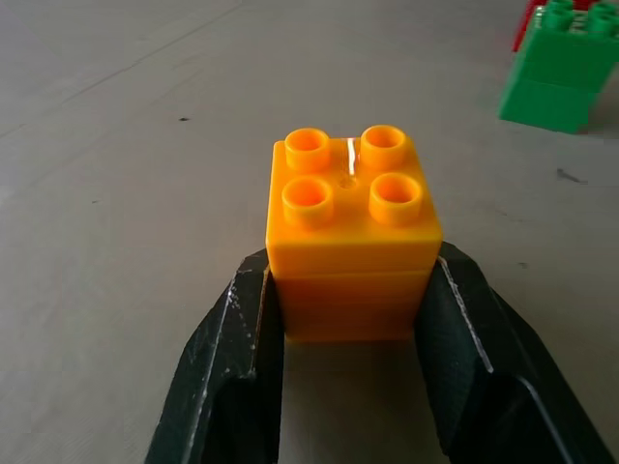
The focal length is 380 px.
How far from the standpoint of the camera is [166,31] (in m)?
0.25

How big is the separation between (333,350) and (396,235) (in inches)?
1.21

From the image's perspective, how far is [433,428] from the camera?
2.82 inches

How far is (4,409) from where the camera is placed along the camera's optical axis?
0.09 m

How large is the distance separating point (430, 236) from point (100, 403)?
8.1cm

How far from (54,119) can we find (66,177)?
1.95 inches

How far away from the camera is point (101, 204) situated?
0.432 ft

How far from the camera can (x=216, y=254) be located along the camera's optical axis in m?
0.11

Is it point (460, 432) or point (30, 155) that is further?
point (30, 155)

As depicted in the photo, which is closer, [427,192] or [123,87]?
[427,192]

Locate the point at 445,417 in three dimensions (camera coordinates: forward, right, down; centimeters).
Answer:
(6.7, 2.4, 3.3)

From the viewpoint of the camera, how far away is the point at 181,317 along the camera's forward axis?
97 mm

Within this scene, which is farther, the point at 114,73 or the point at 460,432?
the point at 114,73

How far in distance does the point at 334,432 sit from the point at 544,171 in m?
0.12

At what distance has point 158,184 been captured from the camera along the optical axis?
138 millimetres

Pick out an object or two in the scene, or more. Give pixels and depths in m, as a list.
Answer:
- yellow cube (350, 208): 0.075 m

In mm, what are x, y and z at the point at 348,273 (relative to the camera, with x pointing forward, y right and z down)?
(75, 8, 8)

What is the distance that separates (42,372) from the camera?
0.298 ft
